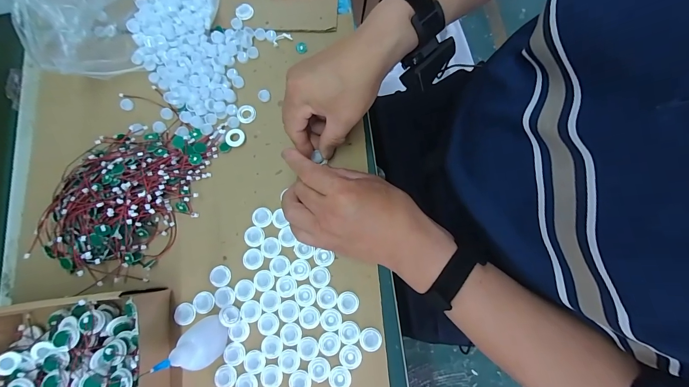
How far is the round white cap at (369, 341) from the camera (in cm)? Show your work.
Edge pixels: (370, 327), (370, 352)
True size ≈ 2.6 cm
Size in the image = 352 - 327 = 25 px
Focal length ≈ 310 px
Distance = focal length * true size / size in the image = 310 * 2.6 / 25 = 32.2 cm
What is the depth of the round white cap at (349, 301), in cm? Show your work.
Edge pixels: (348, 291), (348, 314)
True size ≈ 2.6 cm
Size in the image = 314 - 291 = 23 px
Distance = focal length * true size / size in the image = 310 * 2.6 / 23 = 35.0 cm
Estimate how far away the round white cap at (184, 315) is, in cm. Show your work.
Edge pixels: (184, 302), (184, 326)
True size ≈ 2.6 cm
Size in the image = 326 - 302 = 24 px
Distance = focal length * true size / size in the image = 310 * 2.6 / 24 = 33.6 cm
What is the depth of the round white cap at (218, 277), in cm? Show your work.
Edge pixels: (219, 265), (219, 287)
True size ≈ 2.5 cm
Size in the image = 287 - 265 = 22 px
Distance = focal length * true size / size in the image = 310 * 2.5 / 22 = 35.2 cm
